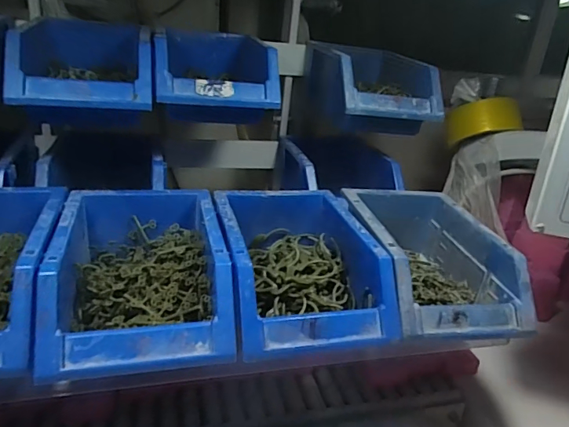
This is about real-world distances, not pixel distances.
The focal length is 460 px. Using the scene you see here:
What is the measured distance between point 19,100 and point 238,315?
0.905 feet

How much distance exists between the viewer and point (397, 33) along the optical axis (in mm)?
991

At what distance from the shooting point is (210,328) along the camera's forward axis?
31.0 cm

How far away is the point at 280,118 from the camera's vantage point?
2.136 feet

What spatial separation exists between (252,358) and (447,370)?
0.292 m

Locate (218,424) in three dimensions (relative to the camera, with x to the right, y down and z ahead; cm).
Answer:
(-6.1, 19.5, 42.3)

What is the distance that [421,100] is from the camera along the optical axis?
20.22 inches

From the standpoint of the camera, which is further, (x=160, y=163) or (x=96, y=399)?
(x=160, y=163)

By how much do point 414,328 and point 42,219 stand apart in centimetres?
29.9

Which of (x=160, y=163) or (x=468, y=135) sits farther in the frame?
(x=468, y=135)

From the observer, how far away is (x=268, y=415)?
435 millimetres

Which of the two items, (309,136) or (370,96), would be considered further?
(309,136)

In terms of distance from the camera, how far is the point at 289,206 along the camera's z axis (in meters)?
0.466

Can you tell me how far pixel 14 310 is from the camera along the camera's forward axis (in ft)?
0.944

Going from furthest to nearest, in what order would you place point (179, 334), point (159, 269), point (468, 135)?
point (468, 135)
point (159, 269)
point (179, 334)

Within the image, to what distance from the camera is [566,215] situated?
0.370 metres

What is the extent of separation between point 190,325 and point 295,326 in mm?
74

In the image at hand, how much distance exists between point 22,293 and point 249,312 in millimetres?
145

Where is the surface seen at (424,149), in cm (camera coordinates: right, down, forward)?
(32.0, -14.5, 103.3)

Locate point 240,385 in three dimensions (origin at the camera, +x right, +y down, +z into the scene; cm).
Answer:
(-4.5, 17.7, 47.1)

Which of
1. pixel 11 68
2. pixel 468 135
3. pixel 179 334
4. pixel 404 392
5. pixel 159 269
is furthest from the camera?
pixel 468 135

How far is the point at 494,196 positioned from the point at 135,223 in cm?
46.4

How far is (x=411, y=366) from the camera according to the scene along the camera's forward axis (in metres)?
0.504
